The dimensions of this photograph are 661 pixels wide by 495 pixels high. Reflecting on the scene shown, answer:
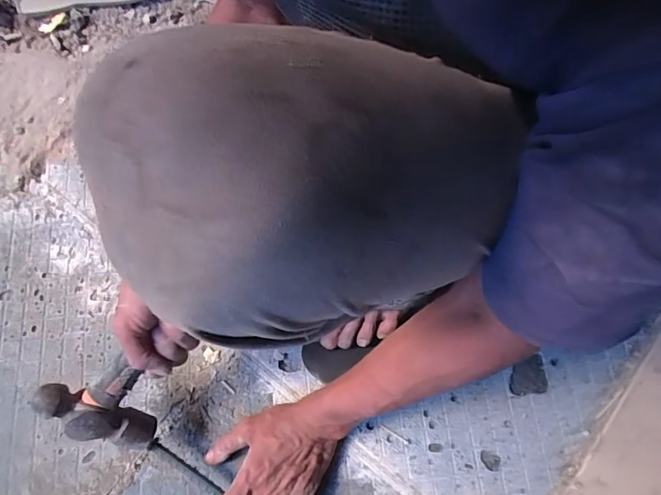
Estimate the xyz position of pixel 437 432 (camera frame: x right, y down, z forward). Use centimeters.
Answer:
(12.5, 21.8, 50.7)

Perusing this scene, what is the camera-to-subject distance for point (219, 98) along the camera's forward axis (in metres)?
0.137

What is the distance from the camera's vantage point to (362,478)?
1.603ft

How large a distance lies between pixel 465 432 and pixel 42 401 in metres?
0.446

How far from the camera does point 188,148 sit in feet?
0.440

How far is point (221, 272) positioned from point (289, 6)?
222 mm

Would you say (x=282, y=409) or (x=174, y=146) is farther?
(x=282, y=409)

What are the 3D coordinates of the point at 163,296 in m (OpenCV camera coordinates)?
(-0.057, 0.017, 0.150)

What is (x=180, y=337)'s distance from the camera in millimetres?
383

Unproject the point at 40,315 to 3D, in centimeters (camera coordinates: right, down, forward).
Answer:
(-36.9, 8.8, 55.1)

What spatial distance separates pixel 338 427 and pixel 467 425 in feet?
0.540

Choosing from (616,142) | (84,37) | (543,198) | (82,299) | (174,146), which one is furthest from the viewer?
(84,37)

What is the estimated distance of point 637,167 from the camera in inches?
6.28

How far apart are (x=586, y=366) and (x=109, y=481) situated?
1.902ft

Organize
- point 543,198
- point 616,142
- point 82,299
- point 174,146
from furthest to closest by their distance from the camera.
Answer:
point 82,299, point 543,198, point 616,142, point 174,146

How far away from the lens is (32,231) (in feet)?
1.928

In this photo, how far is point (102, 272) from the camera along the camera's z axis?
0.569 metres

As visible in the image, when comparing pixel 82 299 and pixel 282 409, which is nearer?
pixel 282 409

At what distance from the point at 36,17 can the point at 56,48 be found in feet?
0.269

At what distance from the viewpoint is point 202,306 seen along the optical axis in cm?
14.9

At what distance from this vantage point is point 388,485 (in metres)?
0.486

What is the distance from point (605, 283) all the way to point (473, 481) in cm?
38.7

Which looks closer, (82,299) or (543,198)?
(543,198)
